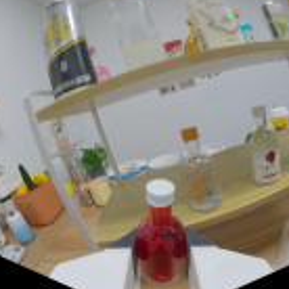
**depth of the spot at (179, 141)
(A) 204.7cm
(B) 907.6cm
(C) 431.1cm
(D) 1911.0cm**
(A) 204.7cm

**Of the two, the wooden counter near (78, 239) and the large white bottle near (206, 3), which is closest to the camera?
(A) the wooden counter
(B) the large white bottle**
(B) the large white bottle

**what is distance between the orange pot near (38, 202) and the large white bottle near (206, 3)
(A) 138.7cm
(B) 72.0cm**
(B) 72.0cm

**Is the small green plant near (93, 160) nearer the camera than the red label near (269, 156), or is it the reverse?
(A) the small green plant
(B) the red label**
(B) the red label

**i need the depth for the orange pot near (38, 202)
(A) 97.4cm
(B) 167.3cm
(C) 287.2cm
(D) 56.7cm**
(D) 56.7cm

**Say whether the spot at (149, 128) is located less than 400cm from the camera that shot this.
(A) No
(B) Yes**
(B) Yes

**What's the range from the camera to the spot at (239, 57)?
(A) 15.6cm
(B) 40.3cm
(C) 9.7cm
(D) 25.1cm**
(A) 15.6cm

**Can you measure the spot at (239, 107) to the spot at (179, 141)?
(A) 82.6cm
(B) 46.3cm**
(A) 82.6cm

